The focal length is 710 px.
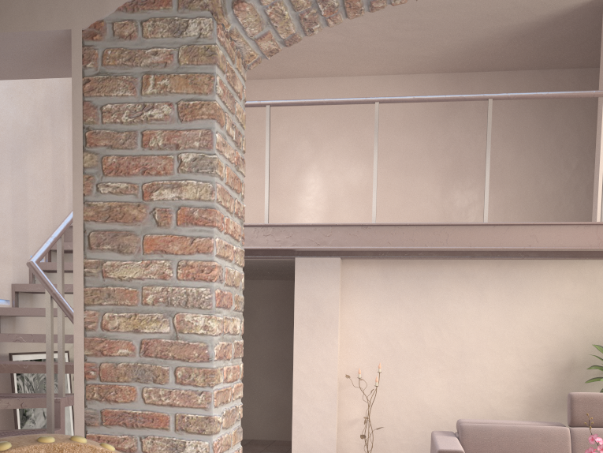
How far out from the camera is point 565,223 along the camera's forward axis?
5.60 metres

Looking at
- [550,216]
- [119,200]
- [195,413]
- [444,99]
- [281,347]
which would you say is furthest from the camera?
[281,347]

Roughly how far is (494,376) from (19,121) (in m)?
4.37

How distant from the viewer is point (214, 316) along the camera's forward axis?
2148 mm

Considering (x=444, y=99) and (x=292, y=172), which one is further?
(x=292, y=172)

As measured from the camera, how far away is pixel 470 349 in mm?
6266

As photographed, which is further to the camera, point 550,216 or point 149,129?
point 550,216

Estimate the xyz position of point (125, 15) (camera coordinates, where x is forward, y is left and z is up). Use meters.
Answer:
(2.32, 0.52, 0.61)

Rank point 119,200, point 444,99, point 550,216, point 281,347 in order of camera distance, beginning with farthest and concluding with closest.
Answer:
1. point 281,347
2. point 550,216
3. point 444,99
4. point 119,200

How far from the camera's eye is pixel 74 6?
2.34 m

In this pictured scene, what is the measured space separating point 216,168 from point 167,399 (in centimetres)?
71

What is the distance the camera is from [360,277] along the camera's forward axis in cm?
650

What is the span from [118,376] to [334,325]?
4234mm

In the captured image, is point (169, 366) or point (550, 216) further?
point (550, 216)

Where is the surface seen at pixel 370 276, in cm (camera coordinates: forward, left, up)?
(649, -62, -45)

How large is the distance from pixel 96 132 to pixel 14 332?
3.56 meters

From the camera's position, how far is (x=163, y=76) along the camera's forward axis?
2.27 metres

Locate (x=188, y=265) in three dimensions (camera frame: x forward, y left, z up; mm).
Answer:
(2178, 339, -117)

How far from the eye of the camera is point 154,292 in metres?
2.18

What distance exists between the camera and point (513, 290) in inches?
248

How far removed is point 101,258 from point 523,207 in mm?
6710

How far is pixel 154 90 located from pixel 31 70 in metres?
0.66

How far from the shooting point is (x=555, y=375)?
613 centimetres
